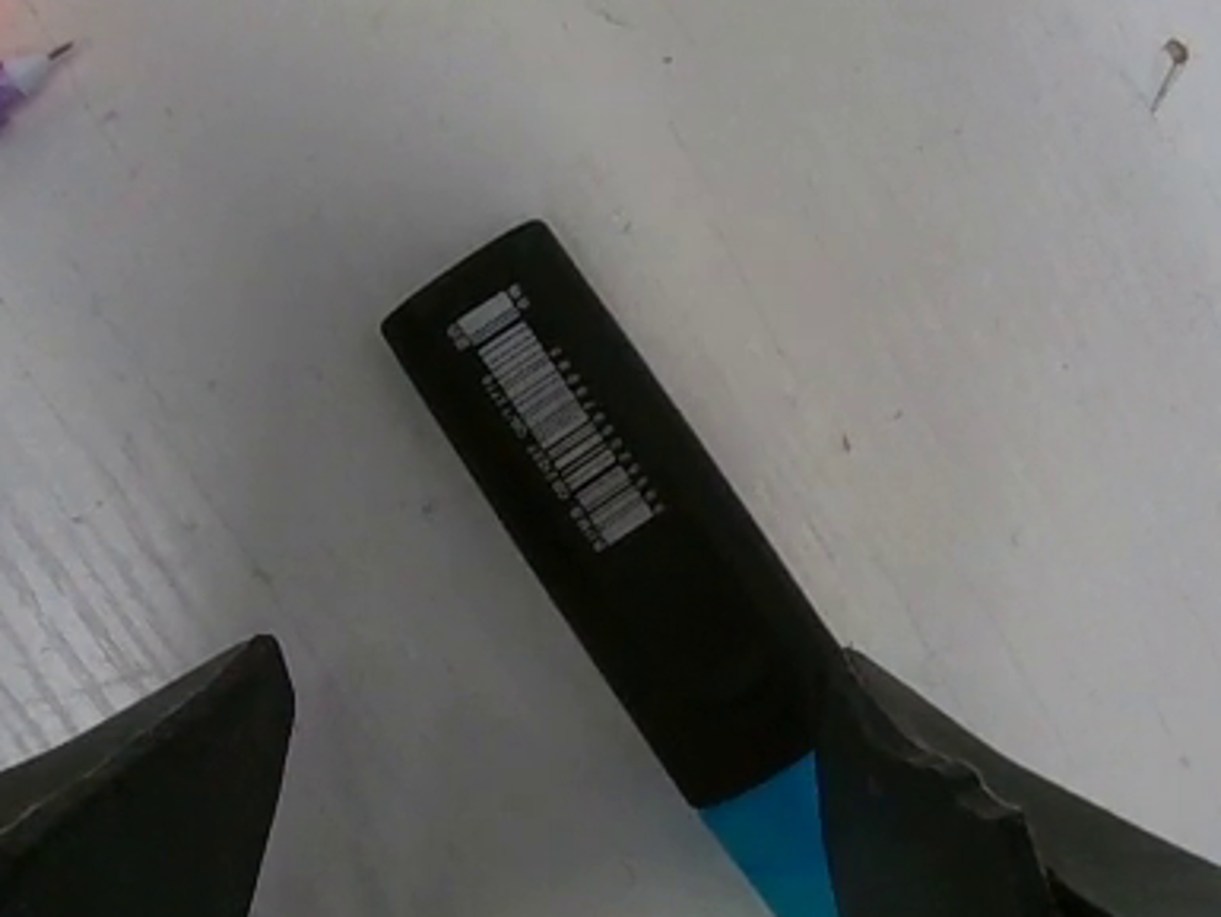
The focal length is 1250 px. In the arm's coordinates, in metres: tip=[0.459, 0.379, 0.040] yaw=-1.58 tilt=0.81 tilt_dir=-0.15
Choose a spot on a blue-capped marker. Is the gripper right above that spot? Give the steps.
Blue-capped marker: pixel (569, 433)
Spot straight below the gripper: (536, 649)
Gap right in the image: about 0.002 m
Gap up in the image: about 0.029 m
Image right, in the arm's axes = (cos(yaw), sin(yaw)) = (cos(-1.58), sin(-1.58)) = (-0.009, -1.000)
Image up, in the arm's axes = (-sin(yaw), cos(yaw)) = (1.000, -0.009)
Move = gap right * image right + gap up * image up = 0.002 * (-0.009, -1.000) + 0.029 * (1.000, -0.009) = (0.029, -0.002) m
Goal = tip + move = (0.459, 0.379) + (0.029, -0.002) = (0.488, 0.377) m
Distance to move = sqrt(0.029^2 + (-0.002)^2) = 0.029 m
Lined up (within 0.02 m)? 0.029 >= 0.02, so no
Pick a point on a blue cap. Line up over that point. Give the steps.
Blue cap: pixel (772, 829)
Spot straight below the gripper: (536, 649)
Gap right in the image: about 0.028 m
Gap up in the image: about -0.020 m
Image right, in the arm's axes = (cos(yaw), sin(yaw)) = (cos(-1.58), sin(-1.58)) = (-0.009, -1.000)
Image up, in the arm's axes = (-sin(yaw), cos(yaw)) = (1.000, -0.009)
Move = gap right * image right + gap up * image up = 0.028 * (-0.009, -1.000) + (-0.020) * (1.000, -0.009) = (-0.020, -0.028) m
Goal = tip + move = (0.459, 0.379) + (-0.020, -0.028) = (0.439, 0.351) m
Distance to move = sqrt((-0.020)^2 + (-0.028)^2) = 0.034 m
Lined up to begin with (within 0.02 m)? 0.034 >= 0.02, so no
